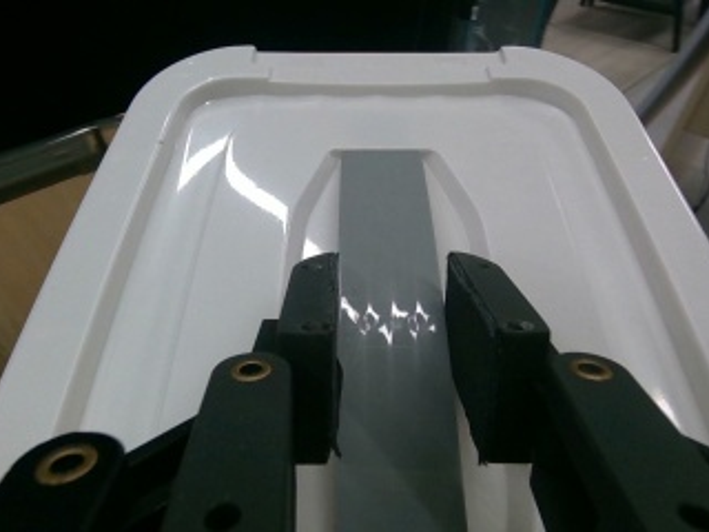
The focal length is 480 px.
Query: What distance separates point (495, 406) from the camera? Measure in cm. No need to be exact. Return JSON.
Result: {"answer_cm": 8}
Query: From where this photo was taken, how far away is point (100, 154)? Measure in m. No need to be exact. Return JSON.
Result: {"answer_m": 0.31}
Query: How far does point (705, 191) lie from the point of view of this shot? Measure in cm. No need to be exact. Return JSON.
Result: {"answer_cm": 163}
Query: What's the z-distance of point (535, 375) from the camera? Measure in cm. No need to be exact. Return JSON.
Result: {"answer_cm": 7}
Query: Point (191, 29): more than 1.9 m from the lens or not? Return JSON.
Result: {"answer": false}
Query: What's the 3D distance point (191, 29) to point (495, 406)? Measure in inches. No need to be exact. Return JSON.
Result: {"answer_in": 50}
